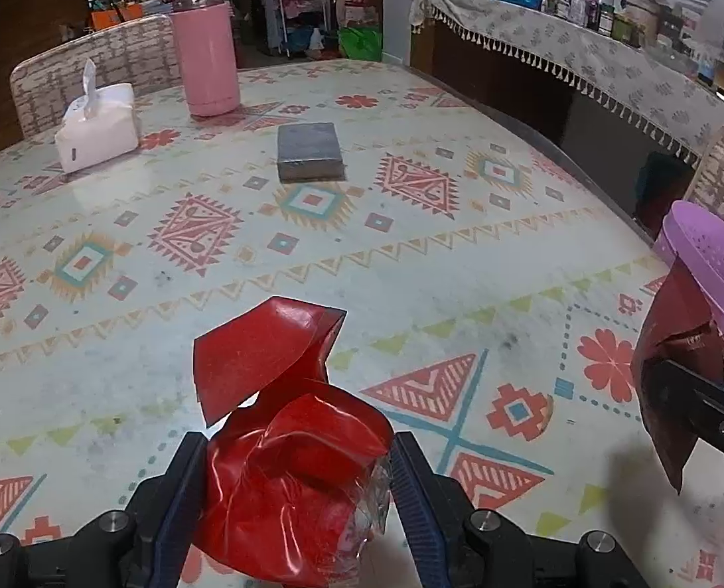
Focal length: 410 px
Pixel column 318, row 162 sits 329 mm from the camera.
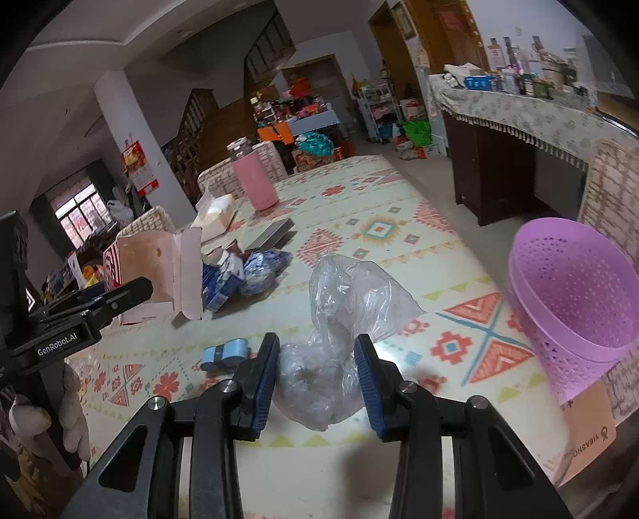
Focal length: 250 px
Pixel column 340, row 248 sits 344 mm from the camera.
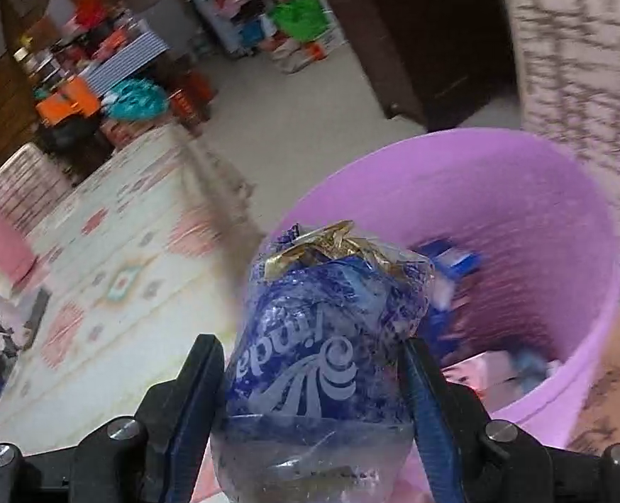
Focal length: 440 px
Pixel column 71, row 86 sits 2466 mm from the camera.
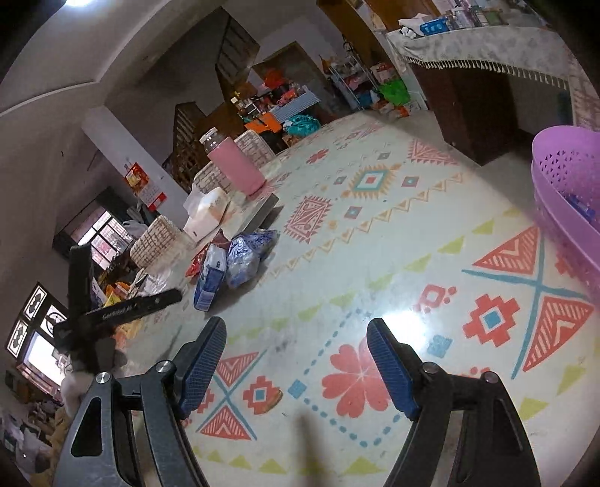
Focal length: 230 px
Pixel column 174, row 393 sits 62 mm from the camera.
